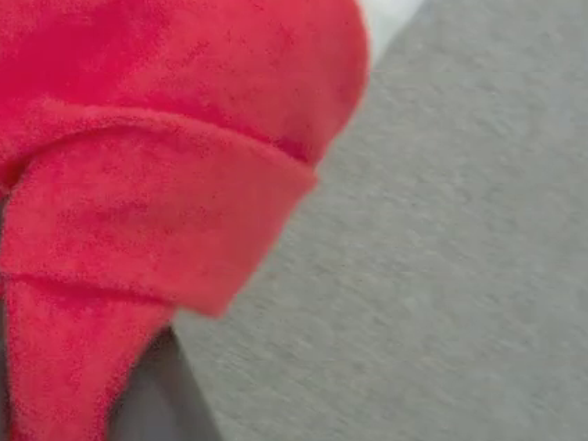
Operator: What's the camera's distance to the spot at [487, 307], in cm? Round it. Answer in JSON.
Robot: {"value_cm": 24}
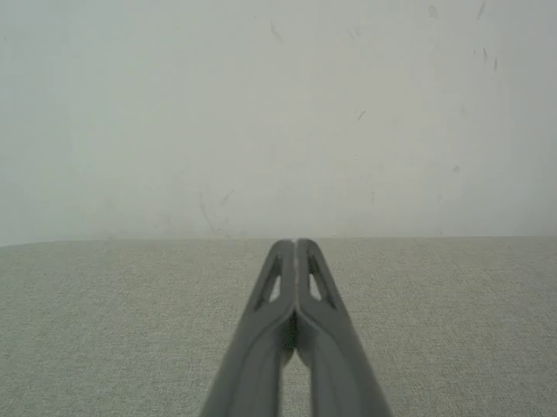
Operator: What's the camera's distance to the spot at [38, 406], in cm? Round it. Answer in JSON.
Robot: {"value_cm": 25}
